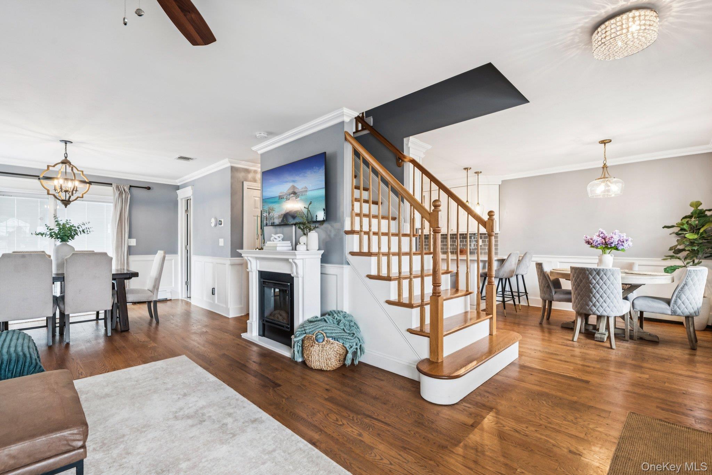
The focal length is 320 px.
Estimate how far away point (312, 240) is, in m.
3.236
